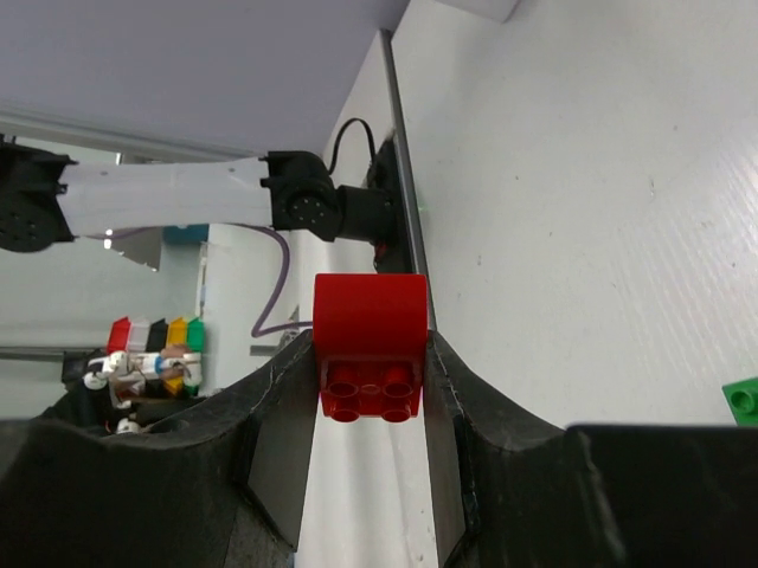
Prompt: If the camera rolled a half turn around its lens axis, which side of the image would the small green lego seen at x=740, y=393 be on, right or left?
Response: left

Prompt: Tap the small red plastic brick seen at x=370, y=316 on its side farthest from the small green lego seen at x=740, y=393. Does it scoot right or left as the camera sees it?
Response: right

